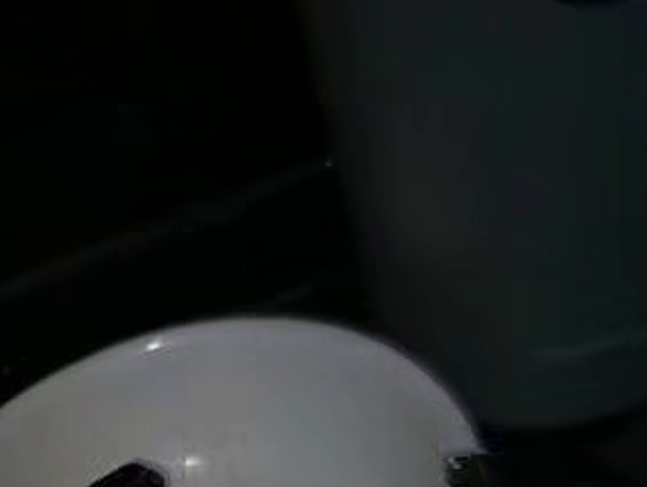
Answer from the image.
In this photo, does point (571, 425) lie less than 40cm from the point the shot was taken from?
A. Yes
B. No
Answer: A
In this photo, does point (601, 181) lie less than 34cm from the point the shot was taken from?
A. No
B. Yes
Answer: B
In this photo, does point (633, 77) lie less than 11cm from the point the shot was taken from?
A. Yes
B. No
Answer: B
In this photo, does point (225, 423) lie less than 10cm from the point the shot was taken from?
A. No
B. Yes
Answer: A
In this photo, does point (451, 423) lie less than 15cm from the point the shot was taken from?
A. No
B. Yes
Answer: A
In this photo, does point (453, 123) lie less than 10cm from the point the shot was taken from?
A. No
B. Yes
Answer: A
